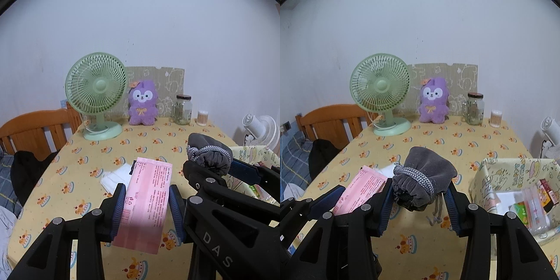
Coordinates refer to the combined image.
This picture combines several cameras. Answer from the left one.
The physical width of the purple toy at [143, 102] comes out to 124 millimetres.
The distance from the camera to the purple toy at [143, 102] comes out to 571 millimetres.
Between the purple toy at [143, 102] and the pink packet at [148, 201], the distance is 531 millimetres.
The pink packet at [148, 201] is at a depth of 110 millimetres.
